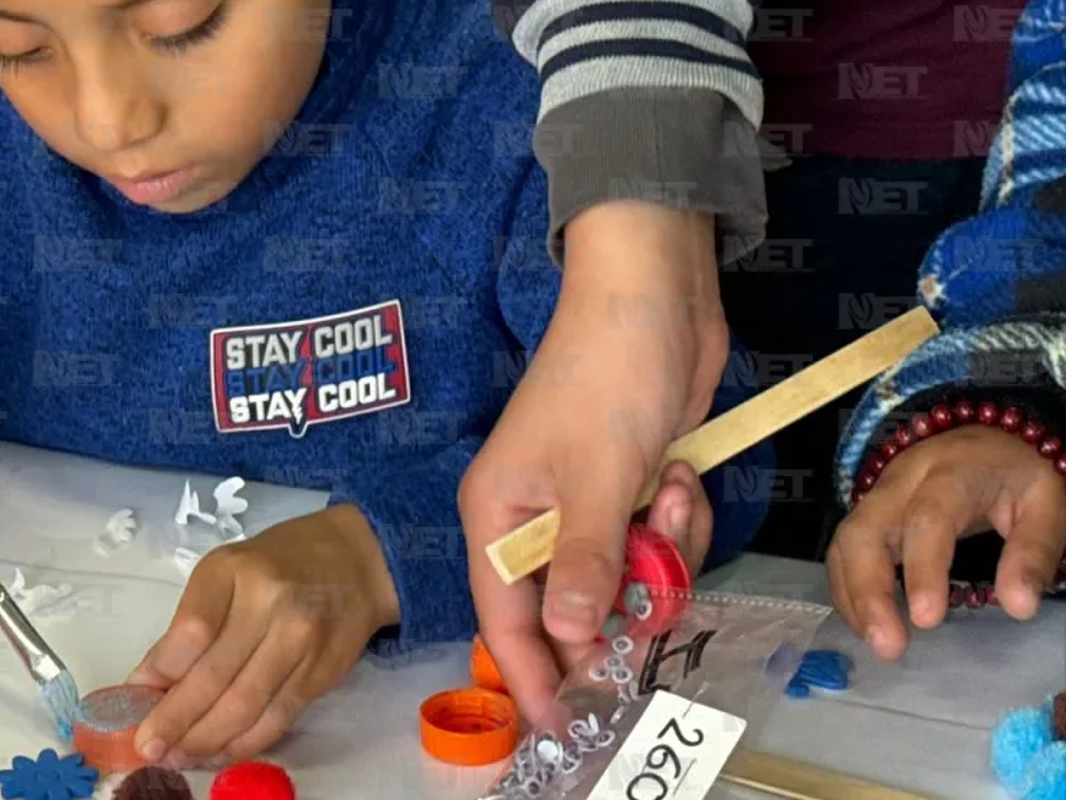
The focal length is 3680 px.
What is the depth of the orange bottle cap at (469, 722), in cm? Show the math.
Opposite edges: (418, 726), (519, 726)
Real size ≈ 3.1 cm
Size in the image = 519 - 418 = 101 px
Distance from the camera = focal length * real size / size in the image = 3680 * 3.1 / 101 = 113.0 cm
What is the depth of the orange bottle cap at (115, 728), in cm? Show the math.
Opposite edges: (117, 684), (117, 773)
Real size ≈ 2.8 cm
Size in the image = 773 - 684 = 89 px
Distance from the camera = focal length * real size / size in the image = 3680 * 2.8 / 89 = 115.8 cm
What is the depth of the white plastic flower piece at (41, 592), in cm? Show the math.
Opposite edges: (9, 581), (70, 602)
Real size ≈ 2.2 cm
Size in the image = sqrt((70 - 9)^2 + (602 - 581)^2) = 65 px
Distance from the camera = focal length * real size / size in the image = 3680 * 2.2 / 65 = 124.6 cm
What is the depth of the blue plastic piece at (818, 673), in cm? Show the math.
Opposite edges: (789, 679), (852, 671)
Real size ≈ 2.0 cm
Size in the image = sqrt((852 - 789)^2 + (679 - 671)^2) = 64 px
Distance from the camera = focal length * real size / size in the image = 3680 * 2.0 / 64 = 115.0 cm
